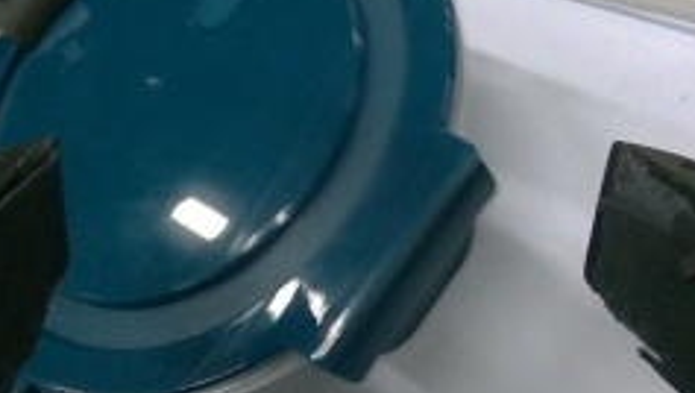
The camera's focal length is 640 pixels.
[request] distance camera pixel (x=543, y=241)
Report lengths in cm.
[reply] 19.8 centimeters.
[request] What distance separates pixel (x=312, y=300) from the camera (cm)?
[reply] 11.9 centimeters, roughly.
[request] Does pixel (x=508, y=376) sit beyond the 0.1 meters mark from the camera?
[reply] Yes
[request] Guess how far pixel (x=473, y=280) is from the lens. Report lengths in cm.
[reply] Pixel (x=473, y=280) sits about 19.5 centimeters away.
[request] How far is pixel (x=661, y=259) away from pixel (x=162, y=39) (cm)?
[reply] The distance is about 12.8 centimeters.
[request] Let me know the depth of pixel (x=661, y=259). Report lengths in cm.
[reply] Its depth is about 7.9 centimeters.
